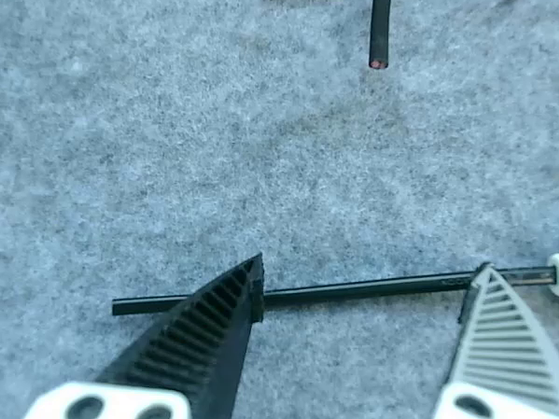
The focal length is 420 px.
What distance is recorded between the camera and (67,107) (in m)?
0.139

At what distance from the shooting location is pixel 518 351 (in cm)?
9.1

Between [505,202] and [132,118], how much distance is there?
119mm

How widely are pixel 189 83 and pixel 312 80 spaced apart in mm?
39

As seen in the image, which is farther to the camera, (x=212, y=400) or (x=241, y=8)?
(x=241, y=8)

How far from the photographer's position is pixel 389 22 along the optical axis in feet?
0.439

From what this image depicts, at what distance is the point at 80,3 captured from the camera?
0.142m

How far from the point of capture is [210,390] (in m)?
0.084

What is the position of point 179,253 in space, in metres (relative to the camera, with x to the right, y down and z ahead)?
(-0.031, 0.014, 0.133)

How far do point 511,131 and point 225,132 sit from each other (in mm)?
88

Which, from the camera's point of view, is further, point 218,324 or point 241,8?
point 241,8

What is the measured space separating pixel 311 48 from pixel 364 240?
0.207ft

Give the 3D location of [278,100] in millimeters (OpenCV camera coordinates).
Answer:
(0, -35, 134)

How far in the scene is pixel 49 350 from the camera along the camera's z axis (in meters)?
0.133

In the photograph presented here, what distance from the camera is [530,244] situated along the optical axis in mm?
126

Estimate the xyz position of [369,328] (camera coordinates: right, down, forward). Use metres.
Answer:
(0.027, 0.036, 0.128)

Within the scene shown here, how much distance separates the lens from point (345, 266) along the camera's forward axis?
0.424ft

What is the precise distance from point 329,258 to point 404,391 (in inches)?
1.77

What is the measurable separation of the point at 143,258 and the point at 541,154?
12.7 centimetres

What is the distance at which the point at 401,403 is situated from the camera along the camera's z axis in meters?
0.126
